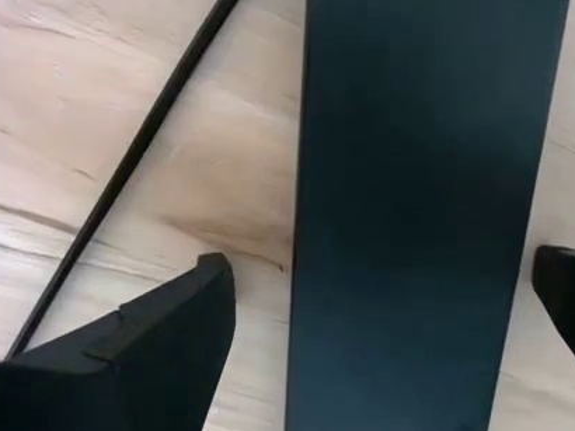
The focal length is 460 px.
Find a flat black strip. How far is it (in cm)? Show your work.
Location: (429, 143)
Edges: (299, 178), (533, 190)
Span in the image = √((533 - 299)² + (190 - 178)²) = 234 px
Actual span ≈ 4.7 cm
Depth = focal length × actual span / span in the image = 460 × 4.7 / 234 = 9.2 cm
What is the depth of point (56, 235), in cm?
9.4
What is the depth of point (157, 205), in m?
0.092
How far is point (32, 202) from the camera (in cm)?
9.2
